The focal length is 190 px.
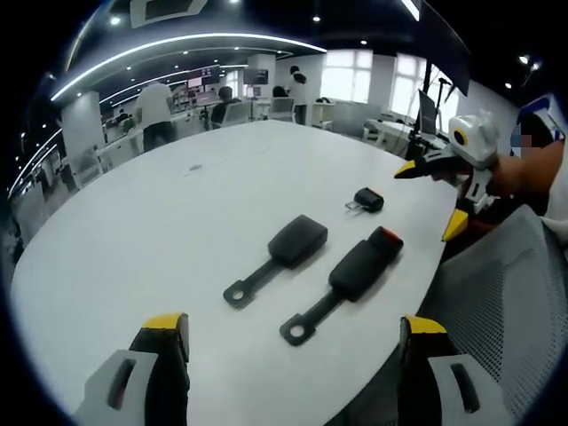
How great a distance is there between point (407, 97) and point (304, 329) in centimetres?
444.0

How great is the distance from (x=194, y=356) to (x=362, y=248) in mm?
225

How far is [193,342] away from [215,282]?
76 millimetres

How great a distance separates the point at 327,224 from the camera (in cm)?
29.6

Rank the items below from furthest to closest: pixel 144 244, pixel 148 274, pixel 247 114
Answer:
1. pixel 247 114
2. pixel 144 244
3. pixel 148 274

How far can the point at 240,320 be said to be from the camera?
171mm

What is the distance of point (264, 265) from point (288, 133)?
0.67 meters

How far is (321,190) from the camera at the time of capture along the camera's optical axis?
374 mm

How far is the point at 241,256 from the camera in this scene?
0.24m

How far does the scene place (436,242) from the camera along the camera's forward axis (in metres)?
0.28

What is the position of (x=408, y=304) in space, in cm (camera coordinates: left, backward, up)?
(-14.8, -18.9, -9.9)

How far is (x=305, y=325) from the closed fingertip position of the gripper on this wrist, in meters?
0.07

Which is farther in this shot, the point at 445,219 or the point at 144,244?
the point at 445,219

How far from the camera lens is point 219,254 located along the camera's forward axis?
0.23 meters

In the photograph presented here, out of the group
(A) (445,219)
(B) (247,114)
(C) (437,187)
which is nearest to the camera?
(A) (445,219)

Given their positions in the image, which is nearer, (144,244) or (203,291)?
(203,291)

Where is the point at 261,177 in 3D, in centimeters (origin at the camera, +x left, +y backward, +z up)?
(6.5, -39.8, 10.4)

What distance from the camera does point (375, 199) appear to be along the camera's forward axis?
32.8 cm

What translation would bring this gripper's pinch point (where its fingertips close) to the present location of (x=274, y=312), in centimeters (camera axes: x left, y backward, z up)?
(2.1, -6.6, -3.2)

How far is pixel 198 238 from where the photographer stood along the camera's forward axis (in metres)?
0.25

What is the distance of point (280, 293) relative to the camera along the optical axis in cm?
20.0

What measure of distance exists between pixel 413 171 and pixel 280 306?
27.0 centimetres

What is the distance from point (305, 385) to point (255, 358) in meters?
0.05

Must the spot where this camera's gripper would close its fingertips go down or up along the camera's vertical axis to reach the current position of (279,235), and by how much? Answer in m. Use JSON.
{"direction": "up", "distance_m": 0.047}

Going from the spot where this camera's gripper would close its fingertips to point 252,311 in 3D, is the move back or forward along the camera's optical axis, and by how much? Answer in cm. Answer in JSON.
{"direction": "forward", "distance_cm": 6.5}

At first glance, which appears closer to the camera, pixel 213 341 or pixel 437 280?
pixel 213 341

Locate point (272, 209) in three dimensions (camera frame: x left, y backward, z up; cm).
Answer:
(3.1, -31.5, 2.7)
